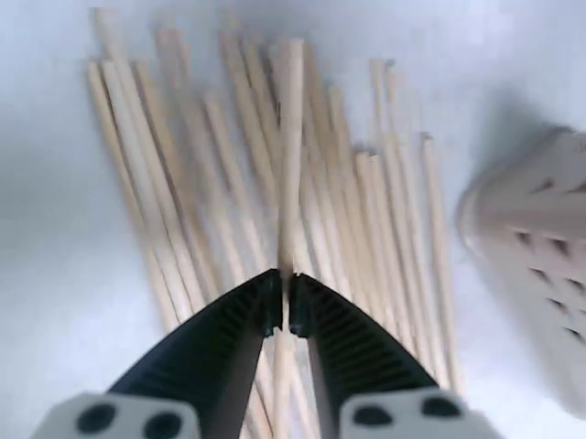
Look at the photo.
- How far away does the spot at pixel (x=222, y=353) sit from the point where this was shot (centimeters)? Format: JSON
- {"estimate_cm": 9.4}
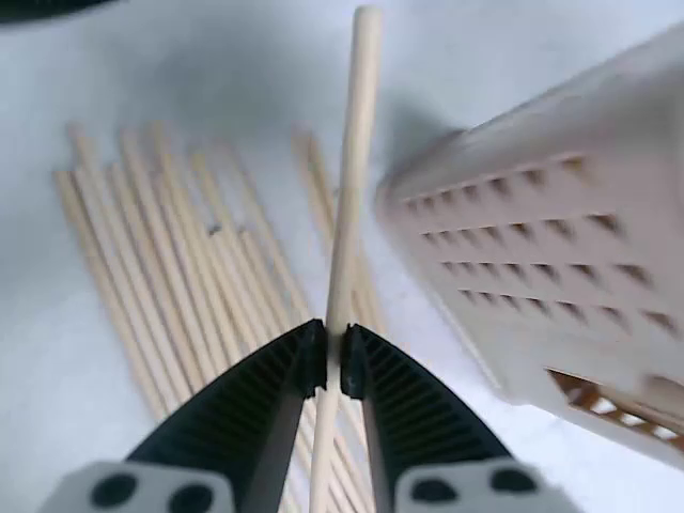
- How far away does the spot at pixel (x=587, y=149) sit from the point where this was shot (centimeters)? Format: JSON
- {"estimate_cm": 10.0}
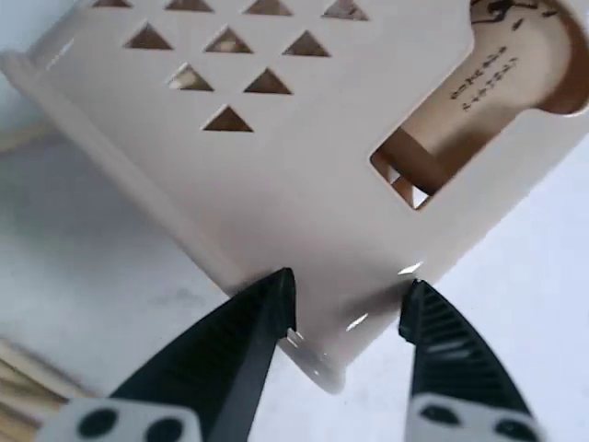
- How far away does the spot at pixel (x=233, y=92) sit from the point where this was shot (centimeters)? Format: JSON
- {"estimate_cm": 13.3}
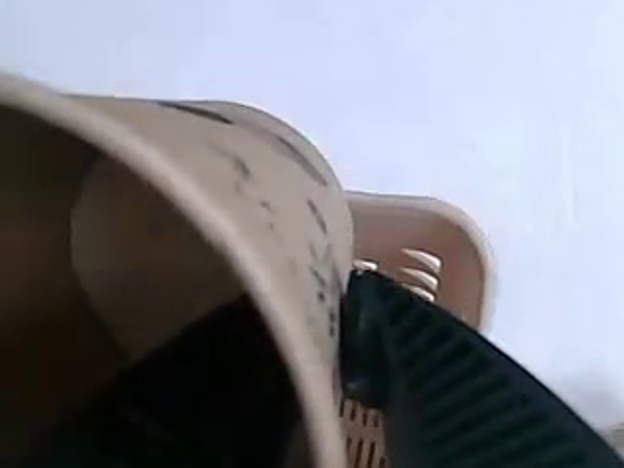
- How far away does the spot at pixel (x=506, y=243) sit from the point where this was shot (centimeters)? Format: JSON
- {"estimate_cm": 33.9}
